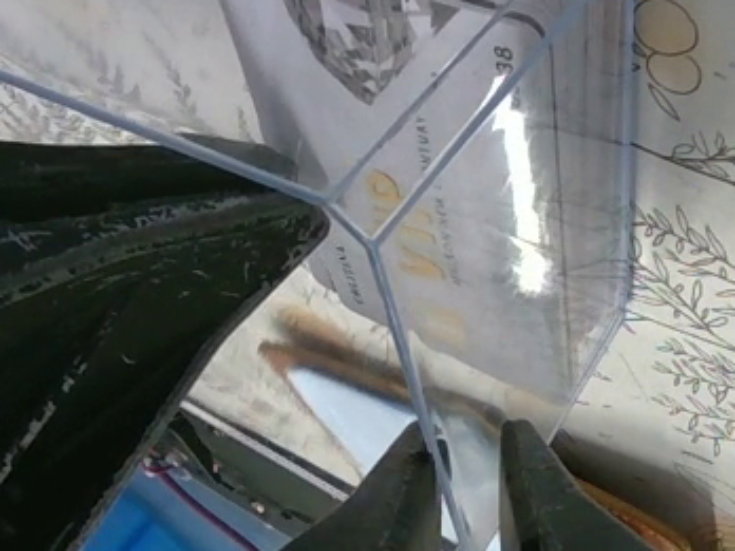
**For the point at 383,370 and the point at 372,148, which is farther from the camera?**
the point at 383,370

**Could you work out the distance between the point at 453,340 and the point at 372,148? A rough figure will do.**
around 5cm

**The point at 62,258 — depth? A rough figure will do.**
around 13cm

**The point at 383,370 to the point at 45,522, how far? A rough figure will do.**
around 14cm

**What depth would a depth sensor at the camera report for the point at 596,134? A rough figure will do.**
around 14cm

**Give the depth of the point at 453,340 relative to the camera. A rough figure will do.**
around 17cm

